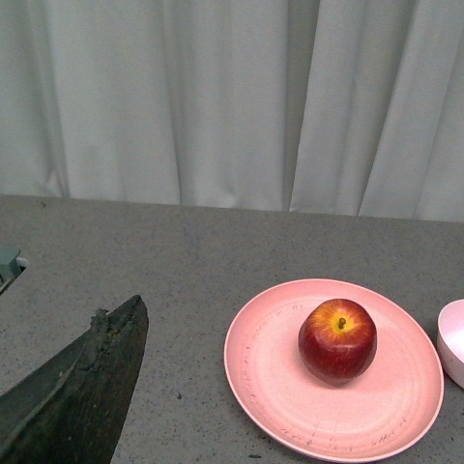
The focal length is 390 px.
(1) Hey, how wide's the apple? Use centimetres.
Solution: 8.2
